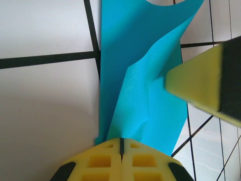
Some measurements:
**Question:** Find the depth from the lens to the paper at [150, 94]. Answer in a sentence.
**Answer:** The camera is separated from the paper at [150, 94] by 11.2 centimetres.

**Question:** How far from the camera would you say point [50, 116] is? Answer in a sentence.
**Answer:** The estimated depth of point [50, 116] from the camera is 7.1 centimetres.

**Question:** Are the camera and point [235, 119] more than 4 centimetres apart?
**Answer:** yes

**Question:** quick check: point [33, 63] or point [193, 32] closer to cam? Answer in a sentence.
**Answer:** Of point [33, 63] and point [193, 32], nearest the camera position is point [33, 63].

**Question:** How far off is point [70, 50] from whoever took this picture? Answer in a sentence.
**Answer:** The camera sees point [70, 50] at a depth of 7.7 centimetres.

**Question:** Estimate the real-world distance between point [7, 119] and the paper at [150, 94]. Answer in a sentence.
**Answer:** The paper at [150, 94] lies at a distance from point [7, 119] of about 8.7 centimetres.

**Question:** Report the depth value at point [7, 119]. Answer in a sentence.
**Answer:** The distance between the lens and point [7, 119] is 6.0 centimetres.

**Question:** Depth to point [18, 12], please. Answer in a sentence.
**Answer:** In camera coordinates, point [18, 12] has a depth of 6.3 centimetres.

